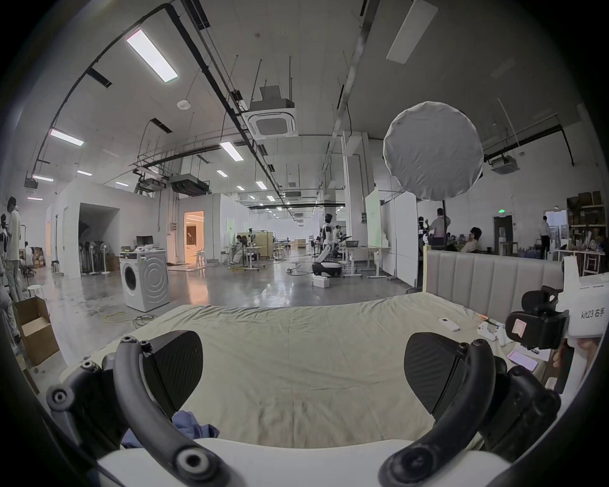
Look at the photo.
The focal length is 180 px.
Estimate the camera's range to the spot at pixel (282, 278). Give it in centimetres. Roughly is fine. Around 457 cm
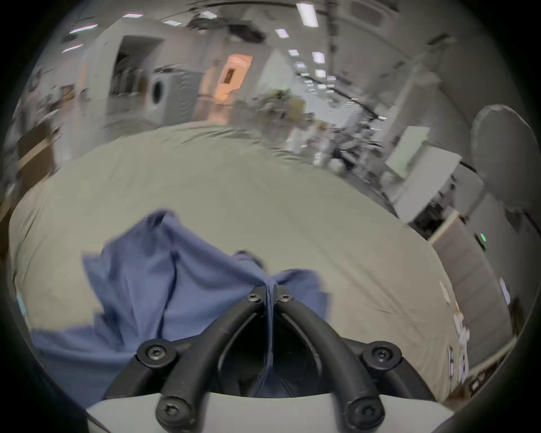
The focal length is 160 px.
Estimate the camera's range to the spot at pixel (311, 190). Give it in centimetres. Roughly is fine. Around 61 cm
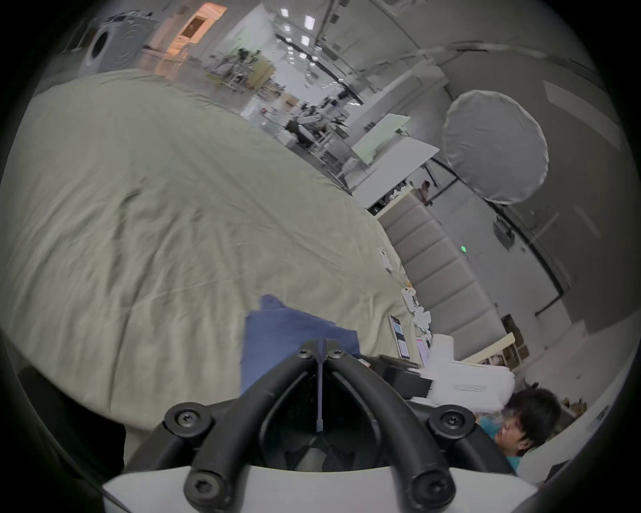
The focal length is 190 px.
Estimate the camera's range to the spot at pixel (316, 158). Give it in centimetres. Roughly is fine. Around 381 cm
